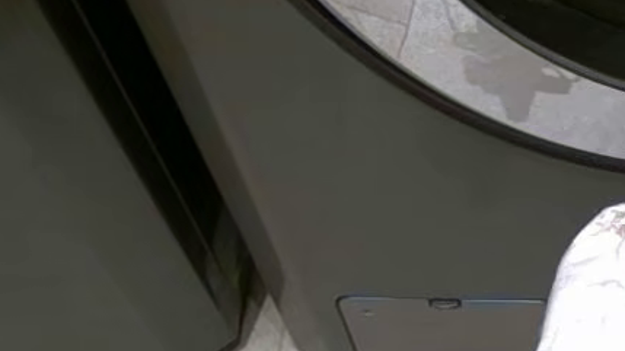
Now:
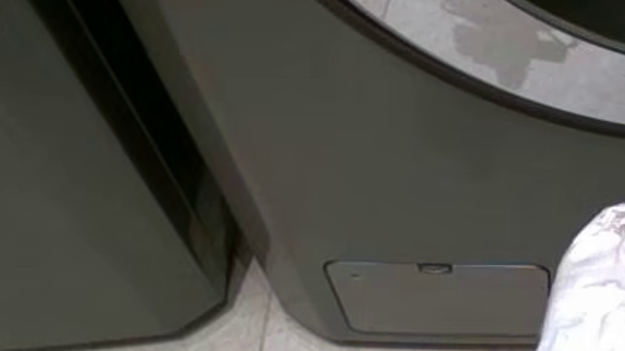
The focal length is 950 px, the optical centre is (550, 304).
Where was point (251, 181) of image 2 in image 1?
[268, 218]
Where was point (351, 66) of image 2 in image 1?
[366, 106]
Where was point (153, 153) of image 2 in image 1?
[173, 193]
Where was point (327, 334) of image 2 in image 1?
out of view
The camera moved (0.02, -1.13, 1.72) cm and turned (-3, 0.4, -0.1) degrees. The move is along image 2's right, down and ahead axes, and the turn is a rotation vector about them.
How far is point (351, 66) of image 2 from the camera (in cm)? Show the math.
Match in image 1: (366, 106)
Lens distortion: small
Without the rotation = (366, 106) rotated by (3, -0.4, 0.1) degrees = (357, 53)
Disparity in y = 53 - 66 = -13 px
Pixels from centre = 53 - 304 = -251 px
Depth = (focal length × move down - pixels from centre × move ahead) / disparity = (950 × (-1.13) - (-251) × 1.72) / (-13) = (-1073.5 - (-431.72)) / (-13) = -641.78 / (-13) = 49.4 cm
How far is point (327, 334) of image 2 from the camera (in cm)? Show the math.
Match in image 1: out of view, so can't triangulate
Depth ≈ 76.7 cm
